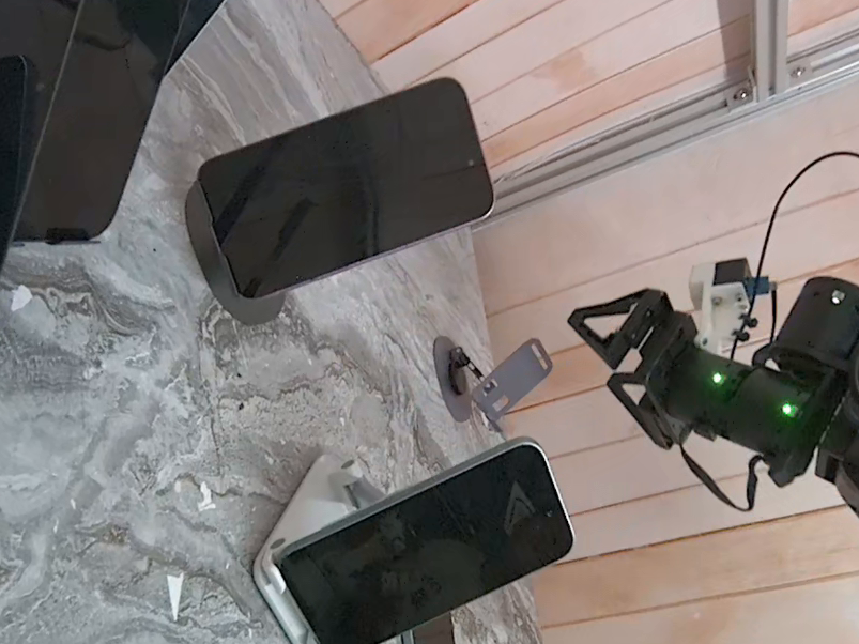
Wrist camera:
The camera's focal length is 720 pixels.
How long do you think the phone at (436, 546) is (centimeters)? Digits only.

14

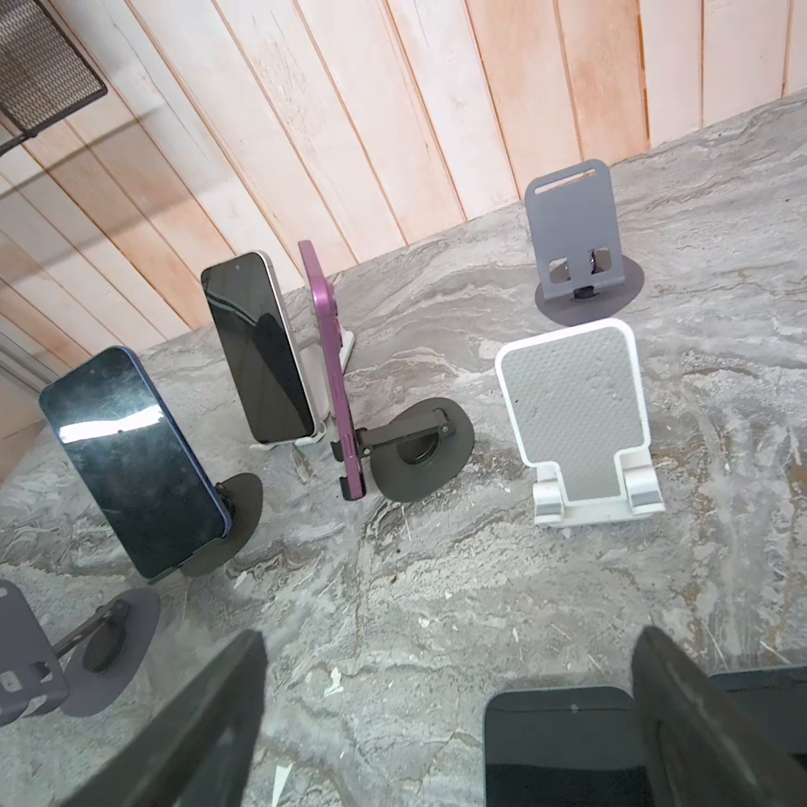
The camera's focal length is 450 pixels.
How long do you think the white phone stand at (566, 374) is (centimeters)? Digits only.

10

